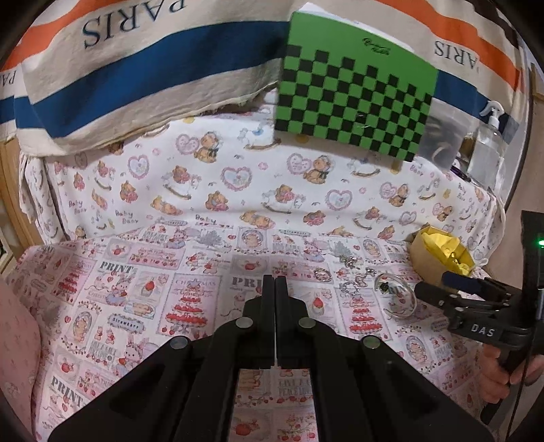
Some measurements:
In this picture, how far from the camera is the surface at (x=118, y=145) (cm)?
Roughly 20.2 centimetres.
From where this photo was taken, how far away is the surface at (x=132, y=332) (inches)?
Roughly 5.5 inches.
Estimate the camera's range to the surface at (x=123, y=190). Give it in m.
Roughly 0.233 metres.
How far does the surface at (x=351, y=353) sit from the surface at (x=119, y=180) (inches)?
Roughly 12.1 inches.
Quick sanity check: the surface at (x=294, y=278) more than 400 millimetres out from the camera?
Nope.
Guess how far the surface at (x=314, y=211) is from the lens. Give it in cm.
Roughly 27.0 centimetres.
